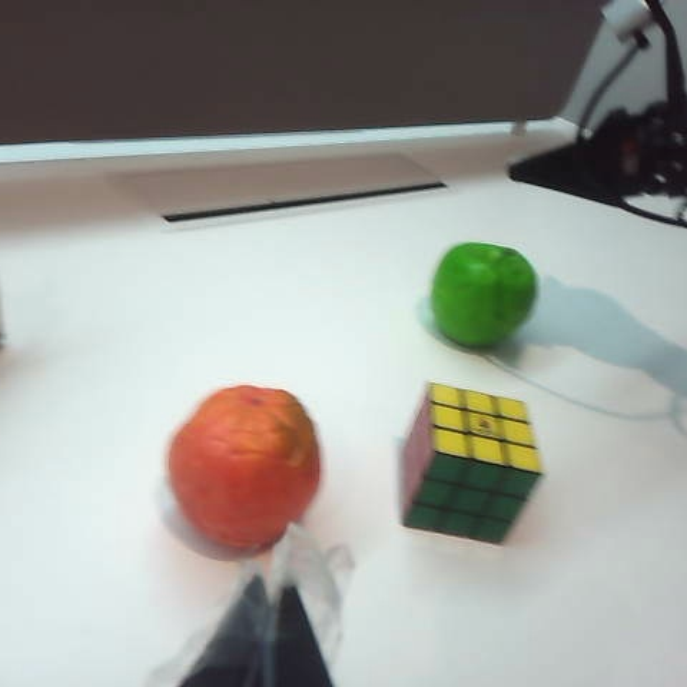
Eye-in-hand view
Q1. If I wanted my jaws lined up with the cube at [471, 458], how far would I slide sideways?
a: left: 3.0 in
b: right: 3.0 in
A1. b

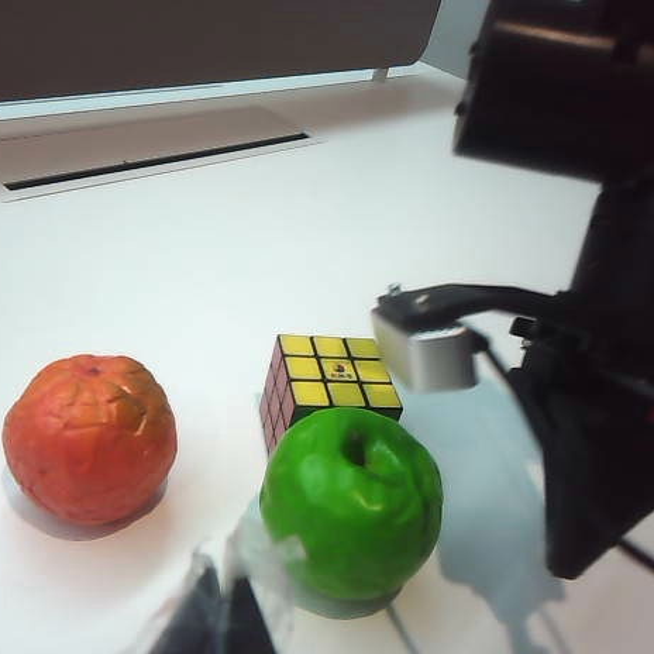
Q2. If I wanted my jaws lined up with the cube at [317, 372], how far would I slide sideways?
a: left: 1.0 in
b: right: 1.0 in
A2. b

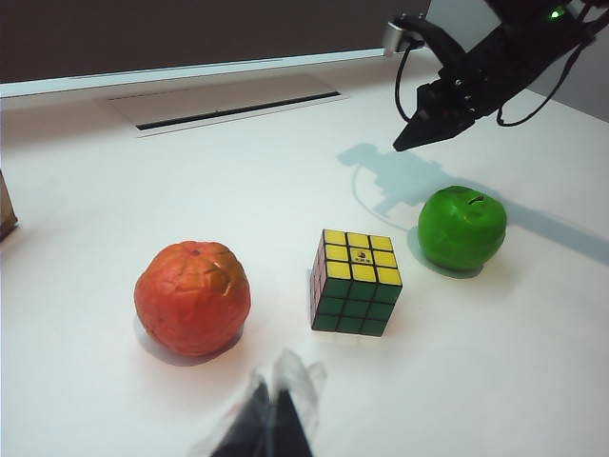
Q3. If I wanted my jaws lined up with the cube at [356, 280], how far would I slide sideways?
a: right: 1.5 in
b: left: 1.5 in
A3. a

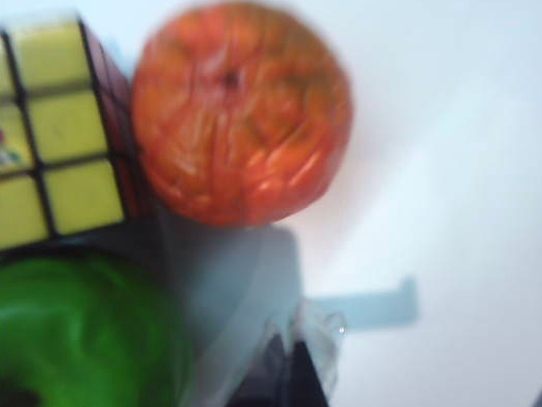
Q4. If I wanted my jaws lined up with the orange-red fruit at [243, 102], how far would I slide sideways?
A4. left: 0.6 in

